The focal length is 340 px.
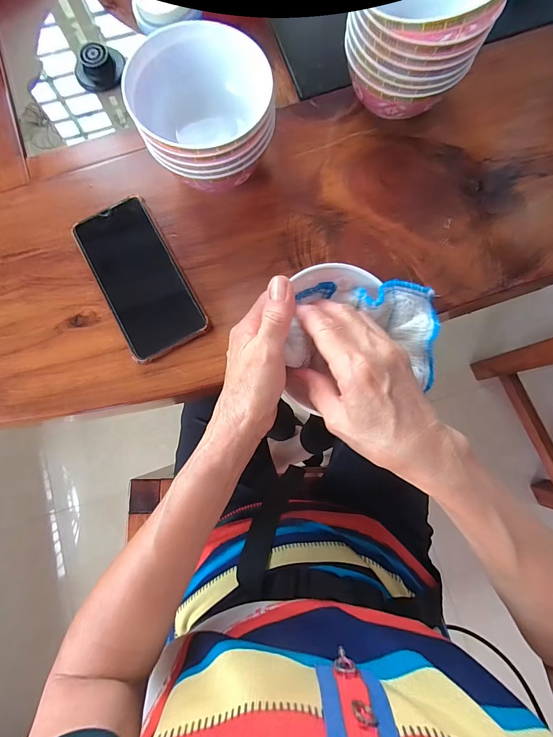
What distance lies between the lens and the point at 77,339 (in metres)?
0.321

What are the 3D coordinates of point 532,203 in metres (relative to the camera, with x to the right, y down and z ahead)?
(0.248, -0.160, 0.334)

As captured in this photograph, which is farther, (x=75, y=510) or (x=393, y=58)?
(x=75, y=510)

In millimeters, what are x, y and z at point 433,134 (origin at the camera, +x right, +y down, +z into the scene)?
(159, -236, 347)

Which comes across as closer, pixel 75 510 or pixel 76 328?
pixel 76 328

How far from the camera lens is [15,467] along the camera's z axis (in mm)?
1002

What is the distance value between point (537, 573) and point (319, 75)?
48.3 centimetres

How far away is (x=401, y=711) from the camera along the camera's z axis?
19.9 cm

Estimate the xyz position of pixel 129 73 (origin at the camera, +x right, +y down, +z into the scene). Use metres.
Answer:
(-0.116, -0.233, 0.271)

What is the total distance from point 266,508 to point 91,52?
1.771ft

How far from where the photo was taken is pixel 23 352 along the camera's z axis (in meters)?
0.317

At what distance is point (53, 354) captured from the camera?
1.043 ft

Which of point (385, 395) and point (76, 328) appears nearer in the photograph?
point (385, 395)

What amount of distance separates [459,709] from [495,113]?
497 mm

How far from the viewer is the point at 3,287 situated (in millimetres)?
330

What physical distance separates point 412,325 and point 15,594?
1276 mm

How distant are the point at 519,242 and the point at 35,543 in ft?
4.243

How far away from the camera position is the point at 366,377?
0.209 m

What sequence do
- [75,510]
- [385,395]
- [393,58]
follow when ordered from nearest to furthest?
[385,395] < [393,58] < [75,510]

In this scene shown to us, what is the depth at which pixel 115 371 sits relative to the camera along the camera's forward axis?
12.38 inches

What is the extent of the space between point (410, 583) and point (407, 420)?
236 mm

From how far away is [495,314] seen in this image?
3.289 ft

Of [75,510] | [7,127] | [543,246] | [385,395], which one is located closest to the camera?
[385,395]
